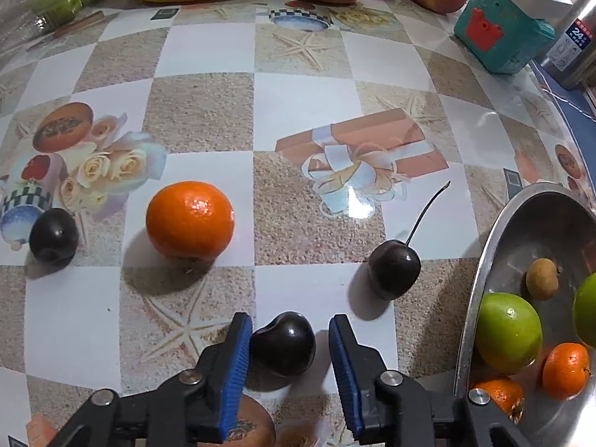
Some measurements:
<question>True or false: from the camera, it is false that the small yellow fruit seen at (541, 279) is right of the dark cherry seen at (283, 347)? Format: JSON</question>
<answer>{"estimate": "false"}</answer>
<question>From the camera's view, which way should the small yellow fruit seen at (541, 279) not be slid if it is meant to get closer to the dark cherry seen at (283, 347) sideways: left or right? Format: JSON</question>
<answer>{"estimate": "right"}</answer>
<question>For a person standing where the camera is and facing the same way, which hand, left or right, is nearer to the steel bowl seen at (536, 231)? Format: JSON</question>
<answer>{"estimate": "right"}</answer>
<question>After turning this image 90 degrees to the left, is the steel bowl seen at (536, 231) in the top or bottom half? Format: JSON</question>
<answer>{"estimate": "top"}</answer>
